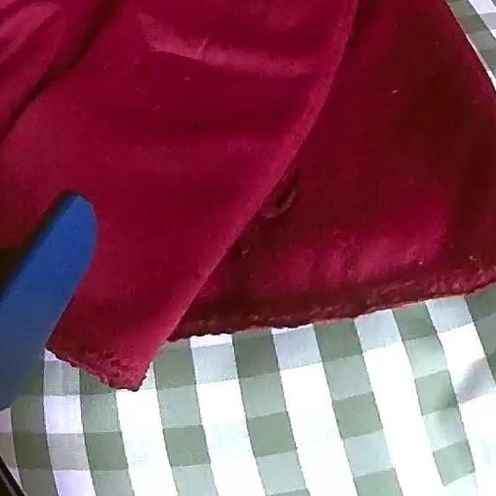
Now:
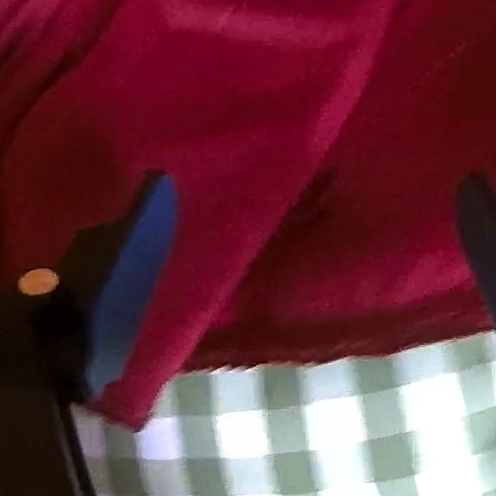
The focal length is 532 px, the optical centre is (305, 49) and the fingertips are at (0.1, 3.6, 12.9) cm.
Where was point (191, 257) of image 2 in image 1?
[179, 238]
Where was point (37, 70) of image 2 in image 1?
[17, 78]
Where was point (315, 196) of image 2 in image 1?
[282, 195]
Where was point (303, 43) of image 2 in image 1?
[271, 74]
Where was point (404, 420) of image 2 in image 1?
[362, 383]
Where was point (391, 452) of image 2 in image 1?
[353, 412]
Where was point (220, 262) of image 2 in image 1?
[202, 246]
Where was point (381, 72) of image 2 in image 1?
[335, 102]
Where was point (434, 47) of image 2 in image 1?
[380, 86]
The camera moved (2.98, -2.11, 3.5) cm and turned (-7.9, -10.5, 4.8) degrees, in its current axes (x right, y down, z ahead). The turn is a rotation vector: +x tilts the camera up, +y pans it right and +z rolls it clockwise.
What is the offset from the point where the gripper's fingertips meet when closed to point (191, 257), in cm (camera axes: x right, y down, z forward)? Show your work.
Match in image 1: (179, 238)
Lens distortion: large, but it mostly cancels out here
With the camera's turn undone = (179, 238) rotated by (7.9, 10.5, -4.8) degrees = (294, 161)
Shift in x = 294 - 191 = 103 px
Pixels from centre = 294 - 305 = -11 px
Depth = (focal length * move right - pixels from centre * move ahead) / shift = (532 * 2.98 - (-11) * 3.5) / 103 = (1585.36 - (-38.5)) / 103 = 1623.86 / 103 = 15.8 cm
Right of the camera ≈ -3.6 cm
Down from the camera ≈ 6.6 cm
Offset = (right, down, depth) - fingertips = (-3.6, 6.6, 15.8) - (0.1, 3.6, 12.9) = (-3.7, 3.0, 2.9) cm
Would the fingertips close on that exact spot? no
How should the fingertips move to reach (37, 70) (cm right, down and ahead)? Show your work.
Match in image 1: (17, 78)
Lens distortion: large, but it mostly cancels out here
With the camera's turn undone = (17, 78) rotated by (7.9, 10.5, -4.8) degrees = (133, 23)
Shift in x = 133 - 37 = 96 px
Pixels from centre = 133 - 305 = -172 px
Depth = (focal length * move right - pixels from centre * move ahead) / shift = (532 * 2.98 - (-172) * 3.5) / 96 = (1585.36 - (-602)) / 96 = 2187.36 / 96 = 22.8 cm
Right of the camera ≈ -12.7 cm
Down from the camera ≈ 1.0 cm
Offset = (right, down, depth) - fingertips = (-12.7, 1.0, 22.8) - (0.1, 3.6, 12.9) = (-12.8, -2.6, 9.9) cm
Would the fingertips close on that exact spot? no
